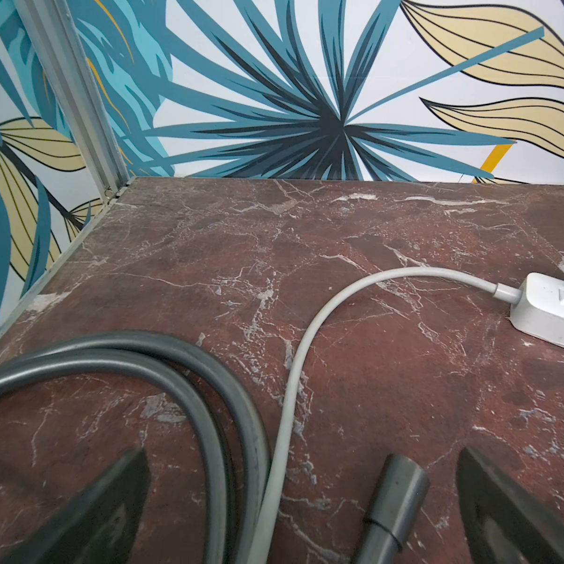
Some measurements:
how far is the hand from the white power strip at the finger tips
Answer in cm. 21.6 centimetres.
